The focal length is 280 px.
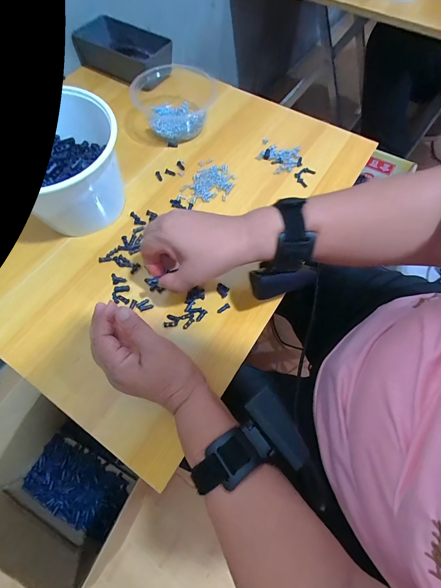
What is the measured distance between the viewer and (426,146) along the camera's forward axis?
3.747ft

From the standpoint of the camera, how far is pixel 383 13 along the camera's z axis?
2.138ft

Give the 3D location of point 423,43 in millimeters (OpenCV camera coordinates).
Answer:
(562, -696, 773)

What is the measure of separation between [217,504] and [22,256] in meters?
0.386

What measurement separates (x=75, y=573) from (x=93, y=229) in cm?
60.3

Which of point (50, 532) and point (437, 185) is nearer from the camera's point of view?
point (437, 185)

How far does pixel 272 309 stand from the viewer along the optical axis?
34.5 cm

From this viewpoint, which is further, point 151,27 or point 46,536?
point 151,27

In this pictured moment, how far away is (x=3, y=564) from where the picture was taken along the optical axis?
0.452 metres

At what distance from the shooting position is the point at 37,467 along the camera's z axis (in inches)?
26.53

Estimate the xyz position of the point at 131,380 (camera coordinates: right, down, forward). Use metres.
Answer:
(-0.082, 0.080, 0.258)

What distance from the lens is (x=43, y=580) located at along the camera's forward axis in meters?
0.456

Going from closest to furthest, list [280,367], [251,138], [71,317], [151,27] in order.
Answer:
[71,317]
[251,138]
[280,367]
[151,27]

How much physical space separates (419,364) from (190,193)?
1.184ft

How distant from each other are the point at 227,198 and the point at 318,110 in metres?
1.117

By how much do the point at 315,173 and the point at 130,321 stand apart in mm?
371

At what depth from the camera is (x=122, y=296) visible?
35.8cm

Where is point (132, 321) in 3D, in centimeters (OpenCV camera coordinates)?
(-8.6, 2.7, 27.2)

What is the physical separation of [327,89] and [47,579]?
1621mm

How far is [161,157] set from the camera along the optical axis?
1.509ft

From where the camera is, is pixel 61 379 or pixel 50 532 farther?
pixel 50 532

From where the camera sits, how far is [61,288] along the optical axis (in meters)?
0.361

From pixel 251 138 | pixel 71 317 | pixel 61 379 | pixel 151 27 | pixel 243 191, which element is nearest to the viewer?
pixel 61 379
